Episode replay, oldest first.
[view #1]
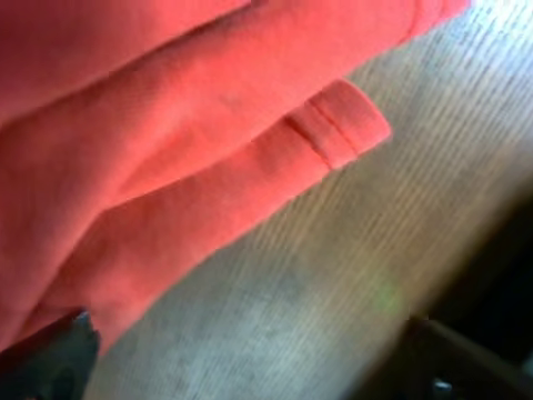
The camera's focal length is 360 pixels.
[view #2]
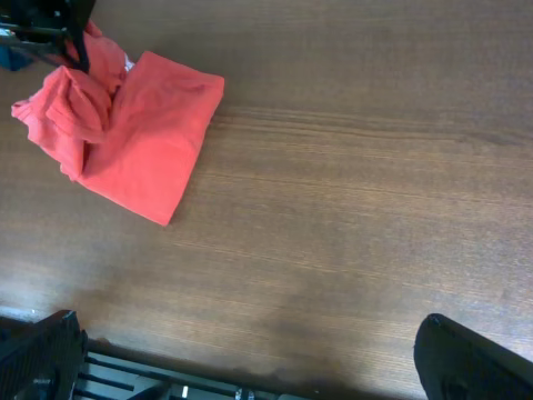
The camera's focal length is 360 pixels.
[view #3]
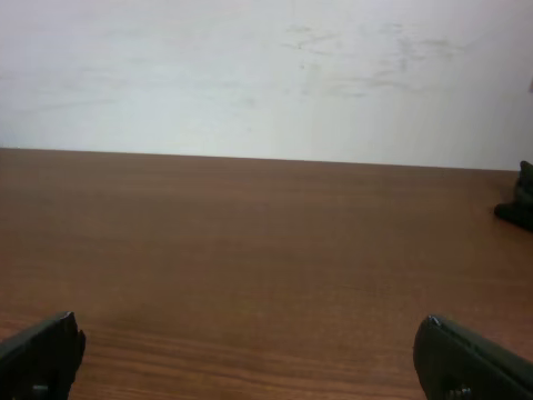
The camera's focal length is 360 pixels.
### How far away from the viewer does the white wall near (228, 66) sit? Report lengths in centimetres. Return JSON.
{"answer_cm": 55.7}

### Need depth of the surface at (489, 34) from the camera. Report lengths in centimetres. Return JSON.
{"answer_cm": 50.9}

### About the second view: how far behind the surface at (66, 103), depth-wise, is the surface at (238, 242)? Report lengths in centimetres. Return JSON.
{"answer_cm": 8.5}

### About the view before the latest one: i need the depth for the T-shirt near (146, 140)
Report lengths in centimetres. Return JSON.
{"answer_cm": 48.2}

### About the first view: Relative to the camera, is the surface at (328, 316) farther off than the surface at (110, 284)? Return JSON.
{"answer": true}

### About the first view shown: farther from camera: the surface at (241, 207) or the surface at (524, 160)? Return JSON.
{"answer": "surface at (524, 160)"}

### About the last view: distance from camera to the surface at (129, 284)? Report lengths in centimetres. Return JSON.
{"answer_cm": 35.2}

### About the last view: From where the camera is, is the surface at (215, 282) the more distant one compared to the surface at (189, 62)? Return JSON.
{"answer": false}

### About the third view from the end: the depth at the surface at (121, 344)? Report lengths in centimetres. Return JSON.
{"answer_cm": 13.0}

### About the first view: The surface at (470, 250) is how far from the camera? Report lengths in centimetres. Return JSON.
{"answer_cm": 13.4}

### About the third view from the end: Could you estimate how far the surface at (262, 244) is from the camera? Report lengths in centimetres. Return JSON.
{"answer_cm": 11.9}

